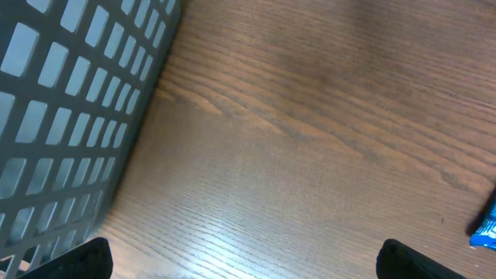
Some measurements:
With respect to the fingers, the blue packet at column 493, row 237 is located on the right.
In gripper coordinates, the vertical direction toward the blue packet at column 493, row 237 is down.
